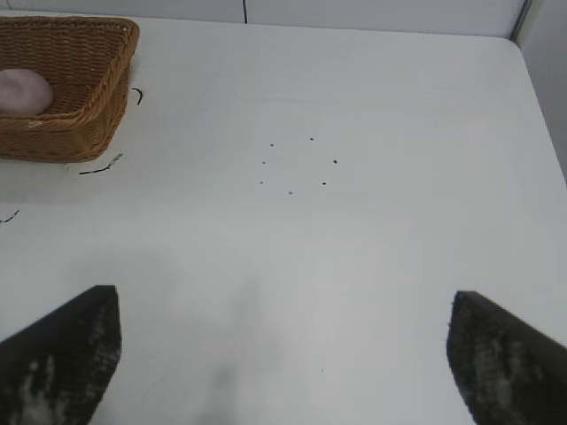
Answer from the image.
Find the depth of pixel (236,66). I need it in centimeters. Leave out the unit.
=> 62
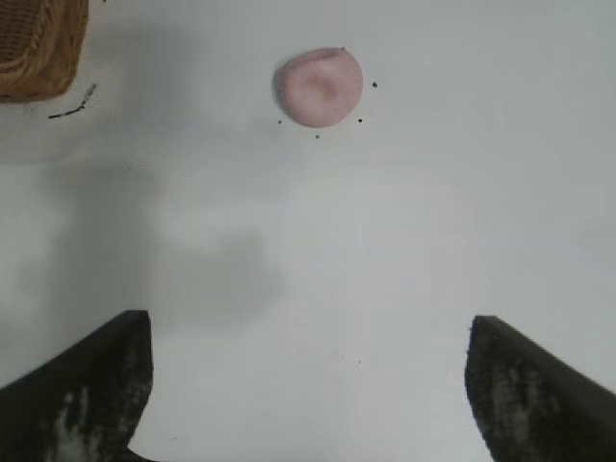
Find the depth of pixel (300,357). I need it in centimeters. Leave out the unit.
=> 35
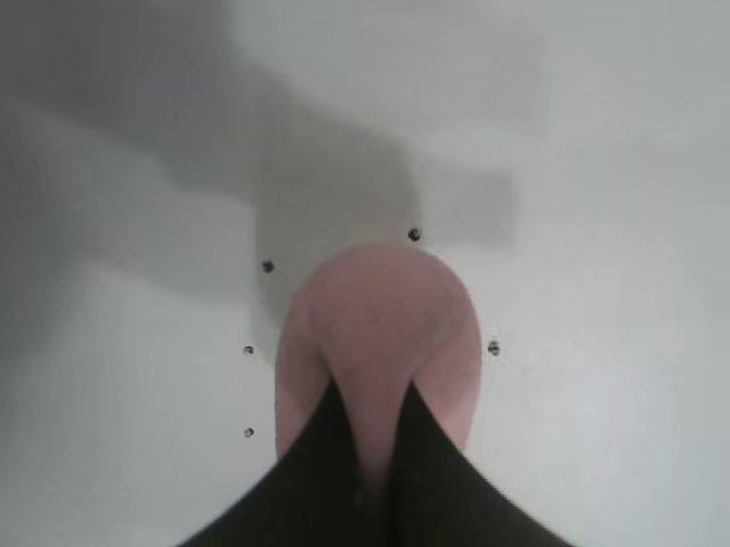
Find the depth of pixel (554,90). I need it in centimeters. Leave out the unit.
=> 17
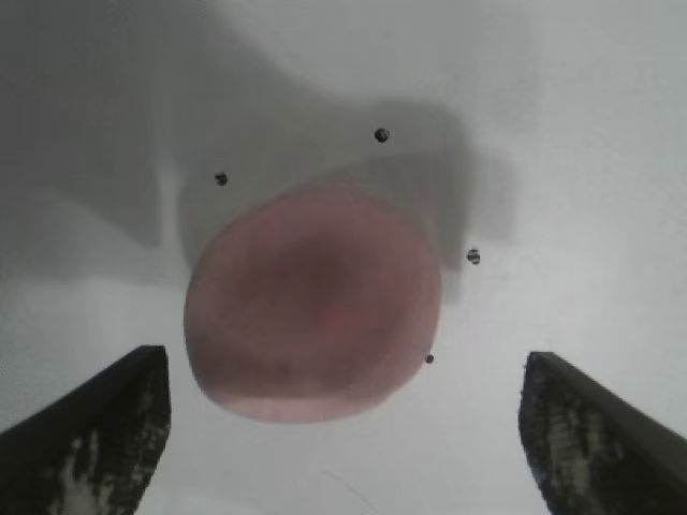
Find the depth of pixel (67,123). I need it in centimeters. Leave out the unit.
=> 16
